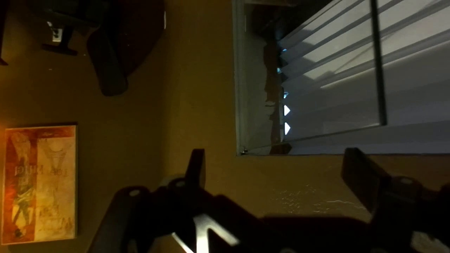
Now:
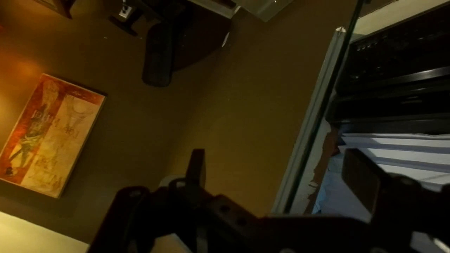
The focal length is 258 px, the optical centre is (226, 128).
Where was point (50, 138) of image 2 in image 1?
[43, 187]
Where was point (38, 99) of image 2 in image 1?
[13, 155]
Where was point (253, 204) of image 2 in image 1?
[223, 149]
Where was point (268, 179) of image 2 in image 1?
[226, 118]
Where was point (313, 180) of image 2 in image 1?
[267, 100]
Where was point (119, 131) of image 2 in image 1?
[104, 152]
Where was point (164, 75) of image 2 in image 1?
[119, 79]
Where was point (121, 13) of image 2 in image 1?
[54, 39]
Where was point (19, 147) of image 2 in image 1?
[16, 207]
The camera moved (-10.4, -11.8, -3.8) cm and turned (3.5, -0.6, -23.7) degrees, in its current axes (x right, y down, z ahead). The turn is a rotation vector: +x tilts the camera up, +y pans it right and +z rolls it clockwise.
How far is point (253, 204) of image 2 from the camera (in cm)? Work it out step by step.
Match in image 1: (223, 149)
Lens distortion: small
Corrected for the turn = (223, 149) rotated by (-3.5, 0.6, 23.7) degrees = (214, 162)
Parallax in y = 162 - 204 = -42 px
Pixels from centre = 162 - 128 = 34 px
Depth = (focal length × move down - pixels from centre × move ahead) / parallax = (258 × (-11.8) - 34 × (-3.8)) / (-42) = (-3044.4 - (-129.2)) / (-42) = -2915.2 / (-42) = 69.4 cm
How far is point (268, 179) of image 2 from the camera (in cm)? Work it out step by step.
Match in image 1: (226, 118)
Lens distortion: small
Corrected for the turn = (226, 118) rotated by (-3.5, 0.6, 23.7) degrees = (229, 135)
Parallax in y = 135 - 179 = -44 px
Pixels from centre = 135 - 128 = 7 px
Depth = (focal length × move down - pixels from centre × move ahead) / parallax = (258 × (-11.8) - 7 × (-3.8)) / (-44) = (-3044.4 - (-26.6)) / (-44) = -3017.8 / (-44) = 68.6 cm
